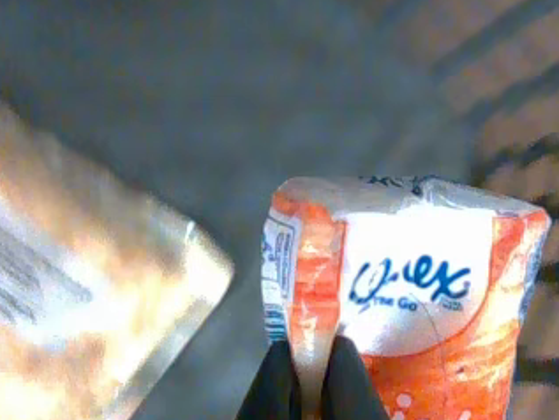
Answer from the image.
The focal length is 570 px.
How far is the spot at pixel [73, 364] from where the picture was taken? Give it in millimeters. 223 mm
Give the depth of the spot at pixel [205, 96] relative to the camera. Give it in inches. 10.2 in
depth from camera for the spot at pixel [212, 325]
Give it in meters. 0.249 m
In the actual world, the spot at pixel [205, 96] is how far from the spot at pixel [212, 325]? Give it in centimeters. 10.0 cm
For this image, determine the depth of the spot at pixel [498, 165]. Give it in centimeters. 27.0 cm
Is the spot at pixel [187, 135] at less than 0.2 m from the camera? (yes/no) no
